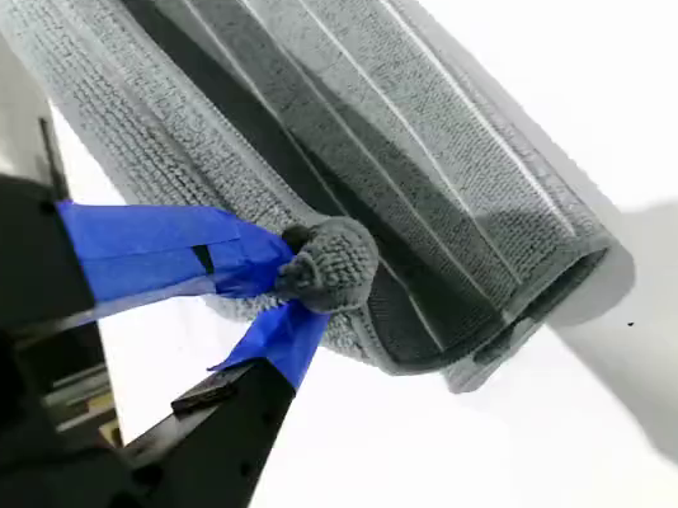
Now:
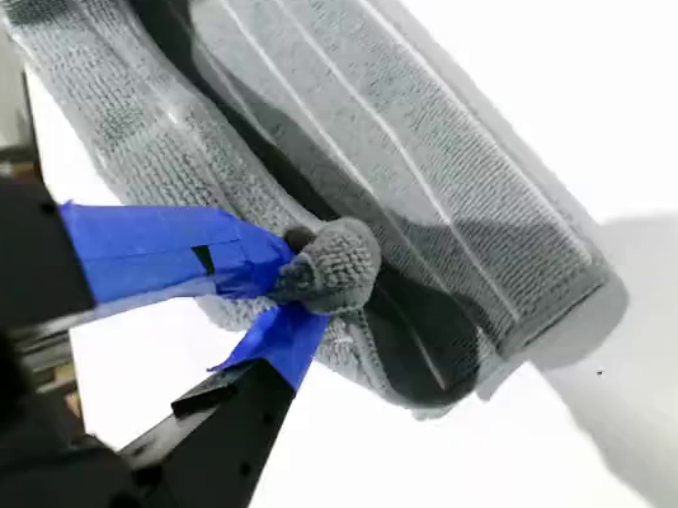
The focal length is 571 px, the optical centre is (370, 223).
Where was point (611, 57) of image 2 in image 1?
out of view
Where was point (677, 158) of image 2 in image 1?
[601, 75]
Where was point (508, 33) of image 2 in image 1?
out of view
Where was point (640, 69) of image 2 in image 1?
out of view
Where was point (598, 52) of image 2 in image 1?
out of view
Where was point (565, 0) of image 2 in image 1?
out of view
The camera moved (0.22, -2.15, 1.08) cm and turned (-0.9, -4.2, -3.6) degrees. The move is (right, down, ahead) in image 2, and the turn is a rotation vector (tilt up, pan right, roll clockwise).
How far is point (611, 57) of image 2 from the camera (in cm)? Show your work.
Match in image 1: out of view, so can't triangulate
Estimated depth ≈ 13.8 cm
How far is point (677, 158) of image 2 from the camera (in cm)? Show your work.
Match in image 1: (601, 75)
Lens distortion: small
With the camera's turn undone = (601, 75) rotated by (0.9, 4.2, 3.6) degrees = (662, 77)
Parallax in y = 77 - 158 = -81 px
Pixels from centre = 77 - 223 = -146 px
Depth = (focal length * move down - pixels from centre * move ahead) / parallax = (571 * (-2.15) - (-146) * 1.08) / (-81) = (-1227.65 - (-157.68)) / (-81) = -1069.97 / (-81) = 13.2 cm
